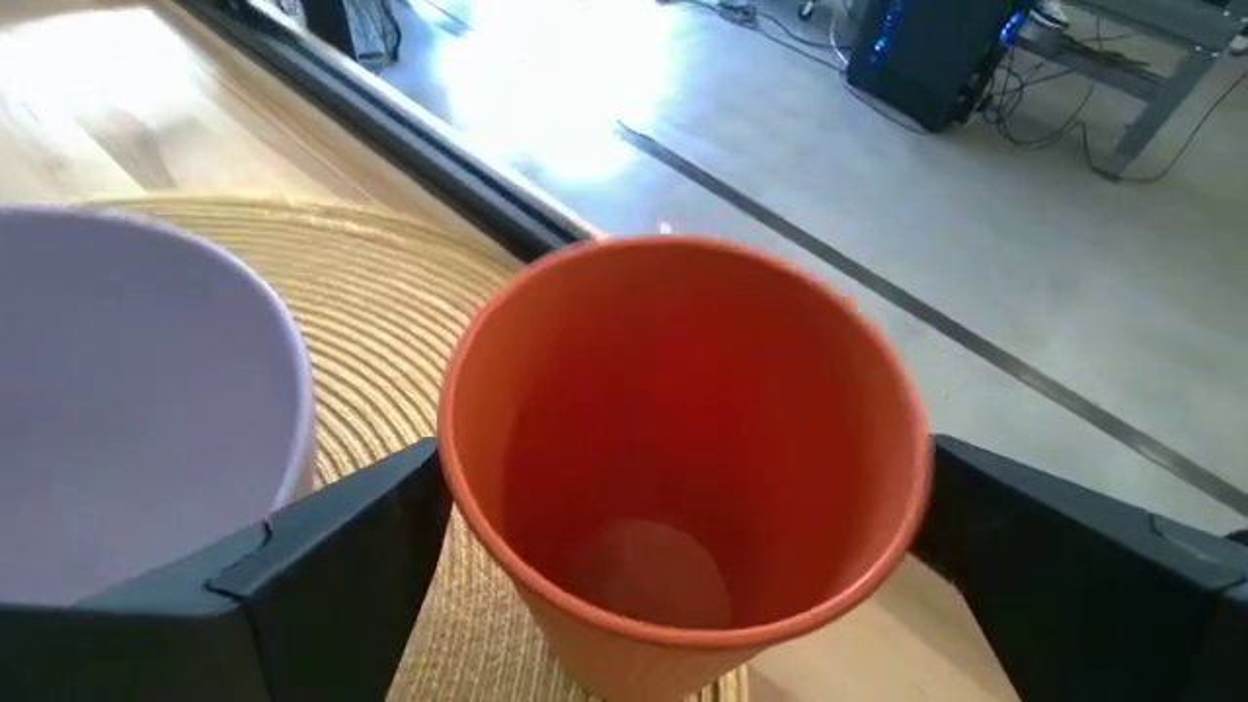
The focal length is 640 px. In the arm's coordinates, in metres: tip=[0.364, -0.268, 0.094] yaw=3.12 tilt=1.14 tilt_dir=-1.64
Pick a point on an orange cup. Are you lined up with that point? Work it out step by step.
Orange cup: pixel (683, 426)
Spot straight below the gripper: (644, 630)
Offset right in the image ≈ 0.003 m
Offset up in the image ≈ 0.029 m
Image right, in the arm's axes = (cos(yaw), sin(yaw)) = (cos(3.12), sin(3.12)) = (-1.000, 0.022)
Image up, in the arm's axes = (-sin(yaw), cos(yaw)) = (-0.022, -1.000)
Move = offset right · image right + offset up · image up = 0.003 · (-1.000, 0.022) + 0.029 · (-0.022, -1.000) = (-0.004, -0.029) m
New position = tip + move = (0.364, -0.268) + (-0.004, -0.029) = (0.360, -0.297) m
Length of the move = √((-0.004)² + (-0.029)²) = 0.029 m
Lined up (within 0.02 m)? 0.029 ≥ 0.02, so no
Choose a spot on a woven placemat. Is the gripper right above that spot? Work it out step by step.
Woven placemat: pixel (383, 281)
Spot straight below the gripper: (644, 630)
Offset right in the image ≈ -0.106 m
Offset up in the image ≈ 0.141 m
Image right, in the arm's axes = (cos(yaw), sin(yaw)) = (cos(3.12), sin(3.12)) = (-1.000, 0.022)
Image up, in the arm's axes = (-sin(yaw), cos(yaw)) = (-0.022, -1.000)
Move = offset right · image right + offset up · image up = -0.106 · (-1.000, 0.022) + 0.141 · (-0.022, -1.000) = (0.103, -0.143) m
New position = tip + move = (0.364, -0.268) + (0.103, -0.143) = (0.467, -0.411) m
Length of the move = √(0.103² + (-0.143)²) = 0.176 m
Lined up (within 0.02 m)? 0.176 ≥ 0.02, so no
